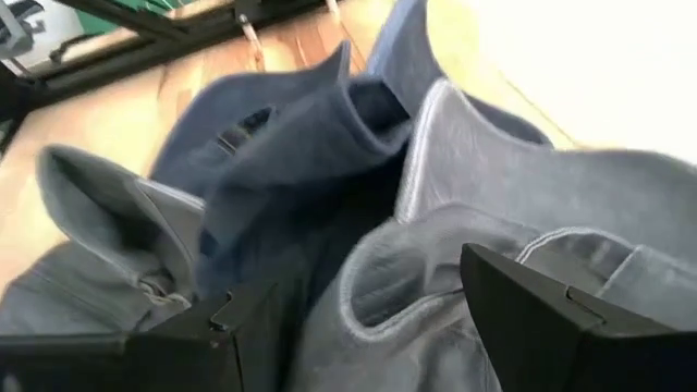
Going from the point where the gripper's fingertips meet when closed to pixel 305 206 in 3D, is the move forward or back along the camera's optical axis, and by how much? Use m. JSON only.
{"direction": "forward", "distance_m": 0.026}

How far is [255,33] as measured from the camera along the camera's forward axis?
43.1cm

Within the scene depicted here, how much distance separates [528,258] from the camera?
0.512 feet

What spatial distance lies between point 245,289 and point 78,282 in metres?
0.233

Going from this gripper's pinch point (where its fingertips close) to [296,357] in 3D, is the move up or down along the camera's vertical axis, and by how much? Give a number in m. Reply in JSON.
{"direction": "down", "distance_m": 0.023}

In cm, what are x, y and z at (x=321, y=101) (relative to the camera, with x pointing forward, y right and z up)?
(10.0, -0.9, 2.7)

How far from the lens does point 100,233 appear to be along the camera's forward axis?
201 millimetres

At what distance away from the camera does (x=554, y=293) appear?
0.232 feet

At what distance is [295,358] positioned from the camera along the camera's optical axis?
0.089 meters

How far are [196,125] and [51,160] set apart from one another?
11.7cm

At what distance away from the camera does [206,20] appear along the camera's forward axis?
46.1 centimetres

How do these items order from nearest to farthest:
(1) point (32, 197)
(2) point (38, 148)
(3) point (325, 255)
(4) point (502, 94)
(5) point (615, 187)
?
(3) point (325, 255) → (5) point (615, 187) → (4) point (502, 94) → (1) point (32, 197) → (2) point (38, 148)

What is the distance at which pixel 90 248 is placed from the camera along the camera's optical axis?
177 mm

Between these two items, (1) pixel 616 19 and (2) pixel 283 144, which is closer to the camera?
(2) pixel 283 144

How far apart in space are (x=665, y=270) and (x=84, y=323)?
30.3cm

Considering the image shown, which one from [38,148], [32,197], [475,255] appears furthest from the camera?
[38,148]

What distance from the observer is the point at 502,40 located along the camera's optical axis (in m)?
0.317

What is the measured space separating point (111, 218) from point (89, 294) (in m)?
0.056

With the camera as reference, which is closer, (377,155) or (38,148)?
(377,155)

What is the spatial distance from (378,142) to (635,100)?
23.9cm

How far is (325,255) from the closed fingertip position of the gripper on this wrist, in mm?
40

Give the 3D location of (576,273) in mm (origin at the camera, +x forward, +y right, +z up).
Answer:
(159, 101, -35)

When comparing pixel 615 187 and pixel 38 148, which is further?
pixel 38 148

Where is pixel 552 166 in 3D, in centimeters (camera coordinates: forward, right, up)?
(21.1, 11.9, 1.8)

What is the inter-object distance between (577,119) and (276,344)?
0.254m

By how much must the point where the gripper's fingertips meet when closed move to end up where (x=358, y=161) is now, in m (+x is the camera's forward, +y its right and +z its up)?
(-0.001, -0.009, 0.029)

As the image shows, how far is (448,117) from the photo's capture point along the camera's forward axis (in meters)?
0.156
